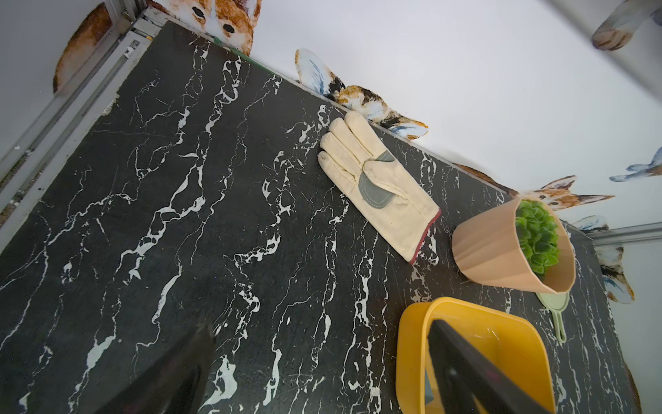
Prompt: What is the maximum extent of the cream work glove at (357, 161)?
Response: Estimated 24.2 centimetres.

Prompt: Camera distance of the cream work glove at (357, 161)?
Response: The cream work glove at (357, 161) sits about 39.4 centimetres away.

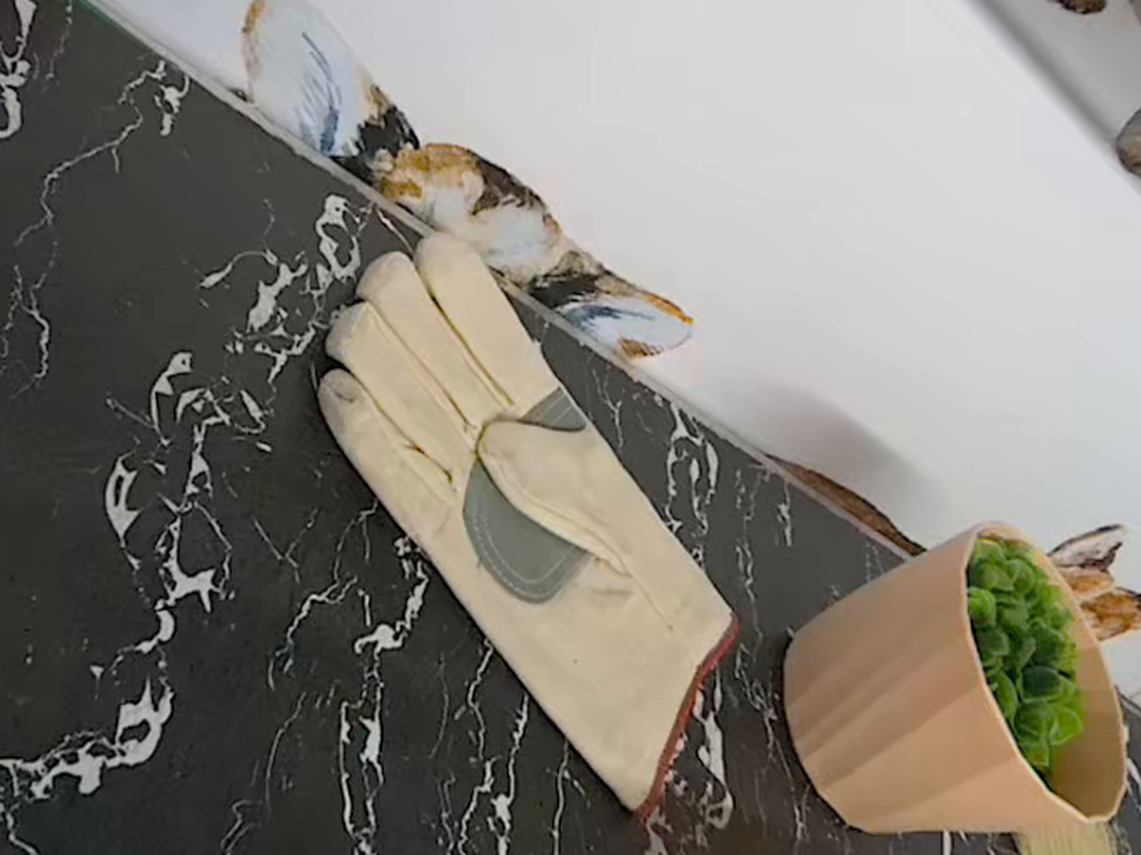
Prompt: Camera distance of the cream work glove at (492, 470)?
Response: The cream work glove at (492, 470) sits about 50.5 centimetres away.

